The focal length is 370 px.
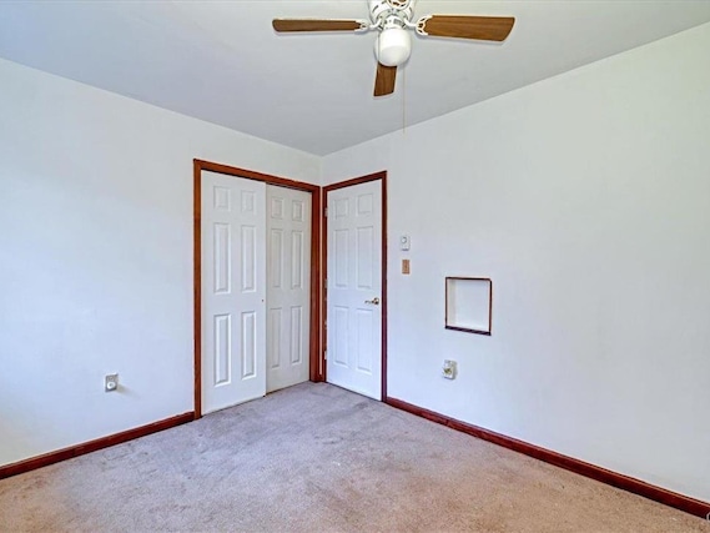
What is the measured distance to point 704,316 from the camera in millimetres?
1823

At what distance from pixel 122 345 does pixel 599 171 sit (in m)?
3.24

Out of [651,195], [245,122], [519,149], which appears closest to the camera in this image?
[651,195]

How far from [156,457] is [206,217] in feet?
5.74

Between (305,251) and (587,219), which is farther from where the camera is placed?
(305,251)

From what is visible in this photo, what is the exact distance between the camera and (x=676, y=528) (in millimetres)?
1725

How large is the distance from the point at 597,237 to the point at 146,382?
312 cm

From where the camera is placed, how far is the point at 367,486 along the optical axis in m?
2.03

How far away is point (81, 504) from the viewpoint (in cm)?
185

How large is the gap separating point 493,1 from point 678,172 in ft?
4.19

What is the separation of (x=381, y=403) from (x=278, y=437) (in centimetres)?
99

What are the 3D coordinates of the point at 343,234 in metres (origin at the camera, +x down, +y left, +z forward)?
(-0.32, 0.12, 3.66)

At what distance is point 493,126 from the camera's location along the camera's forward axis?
8.41 feet

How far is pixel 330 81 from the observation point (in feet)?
7.57

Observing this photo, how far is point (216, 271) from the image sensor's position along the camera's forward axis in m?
3.06

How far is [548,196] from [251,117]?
87.8 inches

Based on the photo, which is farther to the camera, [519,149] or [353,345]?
[353,345]

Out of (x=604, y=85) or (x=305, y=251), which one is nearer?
(x=604, y=85)

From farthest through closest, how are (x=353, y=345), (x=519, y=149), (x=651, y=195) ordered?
(x=353, y=345), (x=519, y=149), (x=651, y=195)

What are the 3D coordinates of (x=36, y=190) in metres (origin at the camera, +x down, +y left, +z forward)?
(-0.46, 1.93, 2.19)

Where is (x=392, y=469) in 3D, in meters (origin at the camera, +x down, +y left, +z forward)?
(1.22, -0.22, 2.19)

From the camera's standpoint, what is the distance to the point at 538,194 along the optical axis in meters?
2.37

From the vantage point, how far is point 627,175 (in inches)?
80.2
